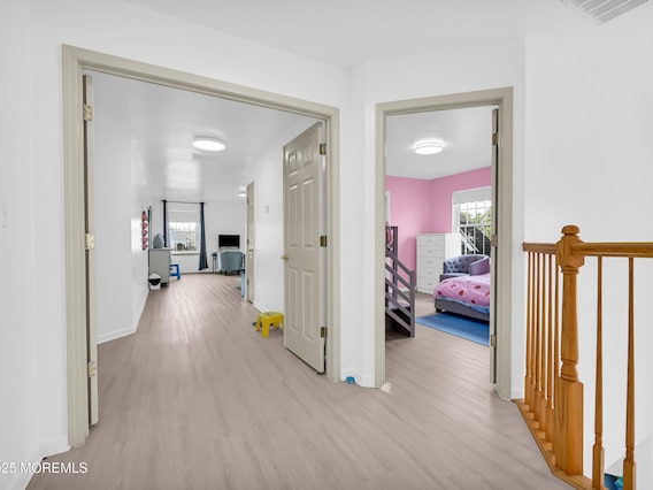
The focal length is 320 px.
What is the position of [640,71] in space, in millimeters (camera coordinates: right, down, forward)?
(2704, -1486, 2570)

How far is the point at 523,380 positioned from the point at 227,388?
2196 mm

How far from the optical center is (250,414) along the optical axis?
2.09 m

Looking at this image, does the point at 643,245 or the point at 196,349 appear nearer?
the point at 643,245

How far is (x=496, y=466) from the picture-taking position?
1542 millimetres

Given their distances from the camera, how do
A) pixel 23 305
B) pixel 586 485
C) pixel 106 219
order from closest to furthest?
1. pixel 586 485
2. pixel 23 305
3. pixel 106 219

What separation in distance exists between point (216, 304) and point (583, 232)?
548cm

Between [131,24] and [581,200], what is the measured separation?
11.1 feet

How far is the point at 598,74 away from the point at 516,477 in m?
3.09

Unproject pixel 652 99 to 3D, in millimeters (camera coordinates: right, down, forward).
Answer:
(3372, -1503, 3086)

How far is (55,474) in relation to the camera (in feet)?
5.23

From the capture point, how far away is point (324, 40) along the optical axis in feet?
7.33

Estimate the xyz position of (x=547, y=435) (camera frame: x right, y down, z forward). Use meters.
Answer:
(1.23, 1.05, 1.68)

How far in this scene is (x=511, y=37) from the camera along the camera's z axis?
2.12 meters

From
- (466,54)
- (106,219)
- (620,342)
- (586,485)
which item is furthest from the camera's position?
(106,219)

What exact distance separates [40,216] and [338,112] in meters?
2.02

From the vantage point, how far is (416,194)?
753cm

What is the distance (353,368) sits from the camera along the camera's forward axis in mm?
2597

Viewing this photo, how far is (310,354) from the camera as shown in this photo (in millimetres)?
2845

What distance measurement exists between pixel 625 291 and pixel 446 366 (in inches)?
77.7

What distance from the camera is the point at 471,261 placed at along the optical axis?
6.22 meters

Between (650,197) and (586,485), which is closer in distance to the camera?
(586,485)

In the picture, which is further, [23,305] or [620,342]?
[620,342]
